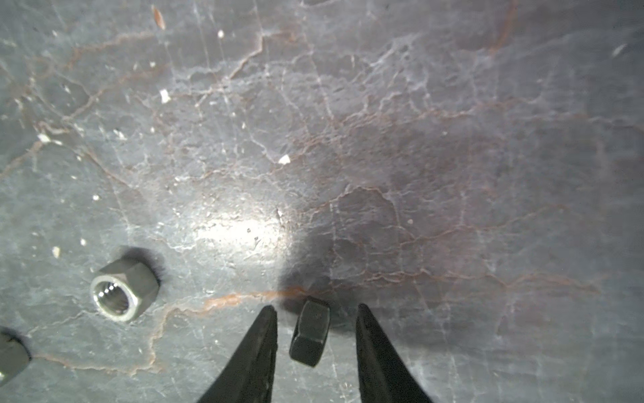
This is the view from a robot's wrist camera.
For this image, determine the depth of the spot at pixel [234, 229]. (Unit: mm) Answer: approximately 99 mm
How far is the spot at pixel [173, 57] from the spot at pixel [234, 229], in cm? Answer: approximately 6.7 cm
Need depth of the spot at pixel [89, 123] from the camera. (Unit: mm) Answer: approximately 96 mm
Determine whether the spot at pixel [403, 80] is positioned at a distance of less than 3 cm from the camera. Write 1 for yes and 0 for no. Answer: 0
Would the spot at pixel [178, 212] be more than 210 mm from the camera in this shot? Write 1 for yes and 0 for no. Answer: 0
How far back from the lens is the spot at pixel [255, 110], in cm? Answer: approximately 8.6 cm
